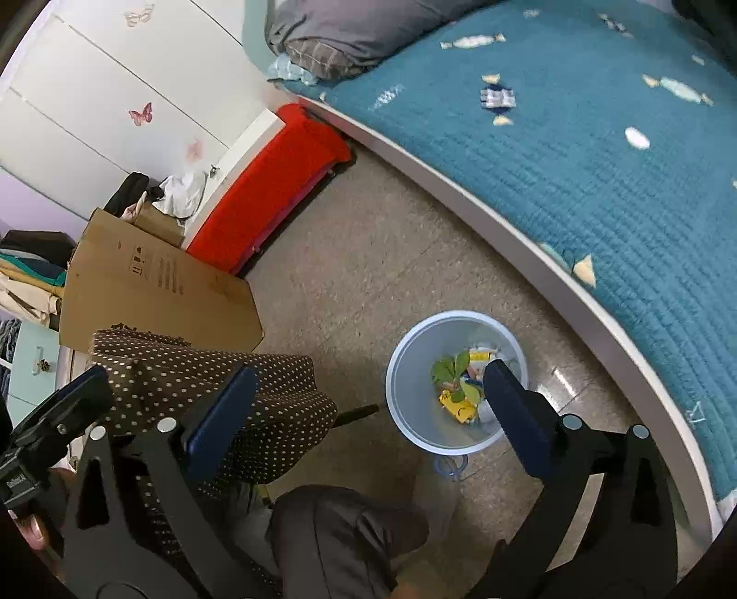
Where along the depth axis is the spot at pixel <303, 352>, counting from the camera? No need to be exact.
Somewhere near 98 cm.

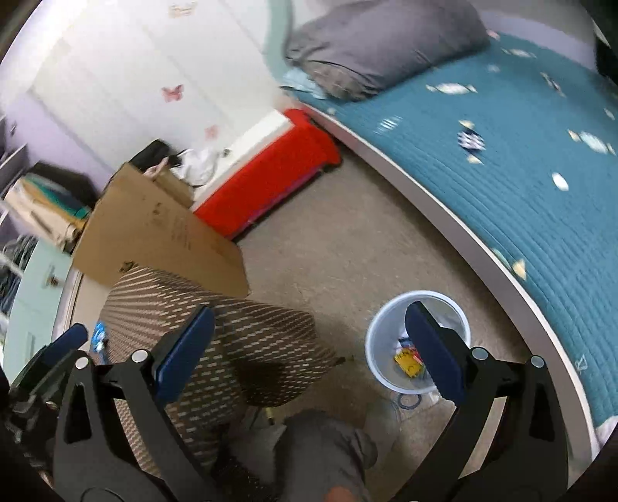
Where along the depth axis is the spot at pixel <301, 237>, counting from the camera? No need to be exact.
Somewhere near 118 cm.

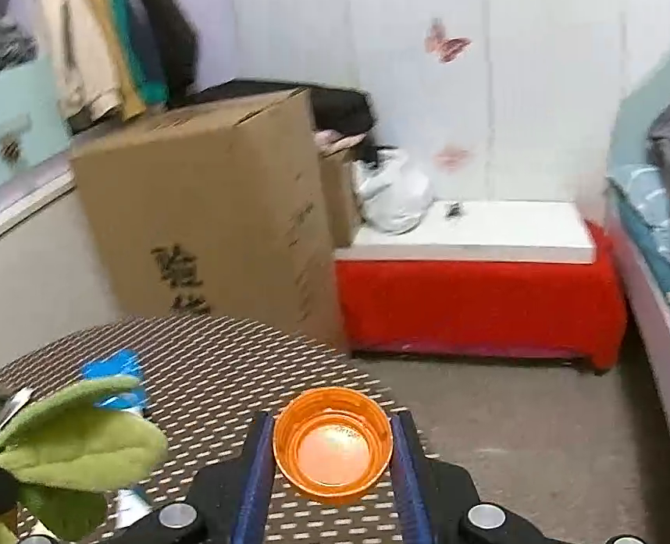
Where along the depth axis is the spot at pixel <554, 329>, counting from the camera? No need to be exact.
Somewhere near 120 cm.

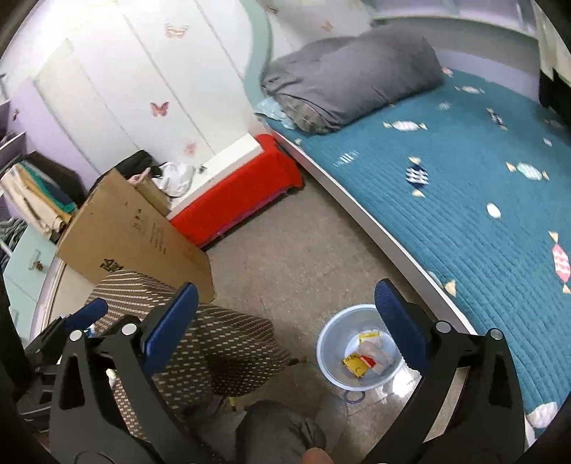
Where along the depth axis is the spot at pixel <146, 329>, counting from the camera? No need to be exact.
Somewhere near 6 cm.

